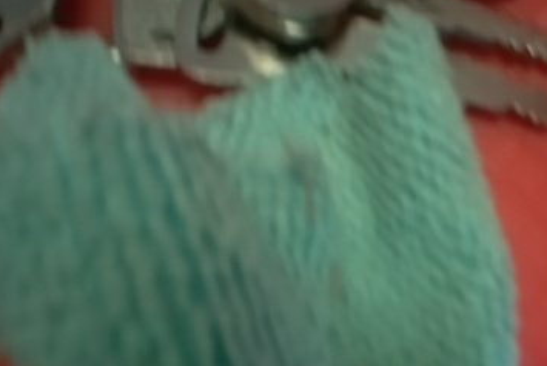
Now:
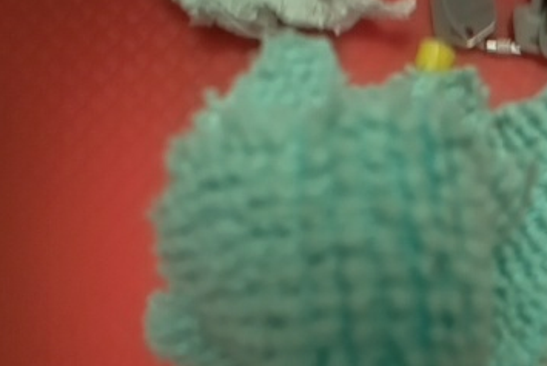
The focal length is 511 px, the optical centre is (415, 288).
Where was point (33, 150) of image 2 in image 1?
out of view
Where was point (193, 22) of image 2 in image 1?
out of view
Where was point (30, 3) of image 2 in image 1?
out of view
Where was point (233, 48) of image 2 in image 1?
out of view
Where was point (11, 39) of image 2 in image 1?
out of view
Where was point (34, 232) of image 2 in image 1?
out of view
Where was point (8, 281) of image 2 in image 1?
out of view
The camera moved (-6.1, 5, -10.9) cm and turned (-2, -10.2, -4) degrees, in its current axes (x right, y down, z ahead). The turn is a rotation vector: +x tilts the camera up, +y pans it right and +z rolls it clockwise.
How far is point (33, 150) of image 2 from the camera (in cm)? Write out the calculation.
In image 1: out of view, so can't triangulate
Depth by eye ~ 17.5 cm
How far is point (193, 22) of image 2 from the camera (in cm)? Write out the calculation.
In image 1: out of view, so can't triangulate
Depth by eye ~ 17.7 cm
